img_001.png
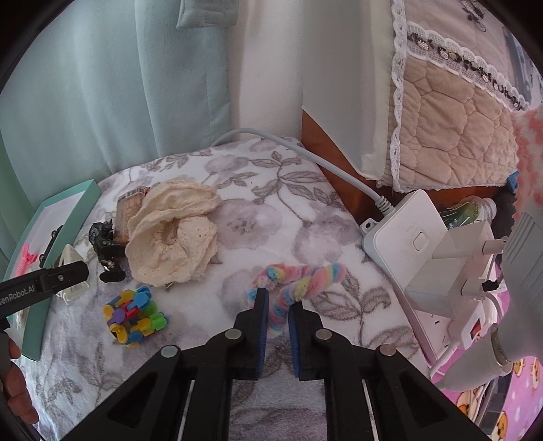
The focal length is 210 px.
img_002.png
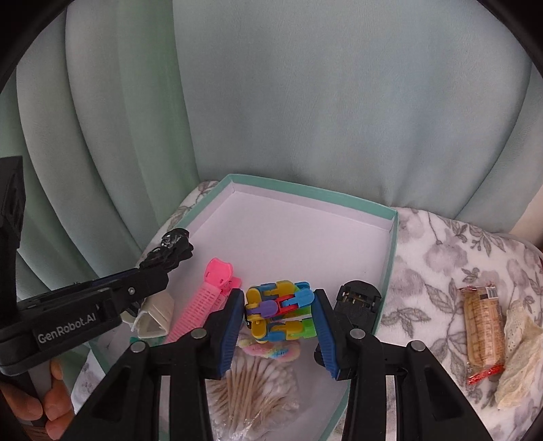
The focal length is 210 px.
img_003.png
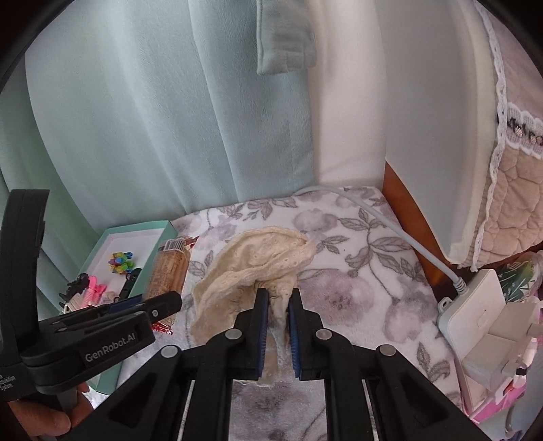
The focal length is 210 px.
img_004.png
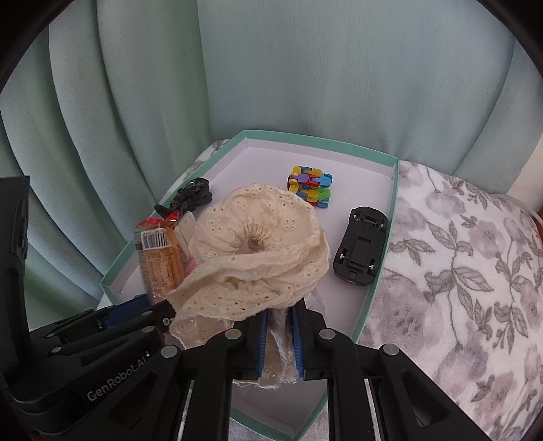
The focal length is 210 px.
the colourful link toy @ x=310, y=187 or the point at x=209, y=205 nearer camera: the colourful link toy @ x=310, y=187
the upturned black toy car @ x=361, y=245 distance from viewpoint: 15.0 centimeters
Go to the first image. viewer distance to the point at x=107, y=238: 15.8 centimeters
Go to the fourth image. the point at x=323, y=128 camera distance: 25.0 centimeters
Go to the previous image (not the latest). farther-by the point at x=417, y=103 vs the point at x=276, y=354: 4.7 centimeters
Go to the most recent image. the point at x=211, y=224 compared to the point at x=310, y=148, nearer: the point at x=211, y=224
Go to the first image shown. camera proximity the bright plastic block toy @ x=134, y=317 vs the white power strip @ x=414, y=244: the bright plastic block toy
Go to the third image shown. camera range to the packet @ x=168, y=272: 16.8 centimeters
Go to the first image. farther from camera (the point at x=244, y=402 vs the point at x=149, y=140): the point at x=149, y=140
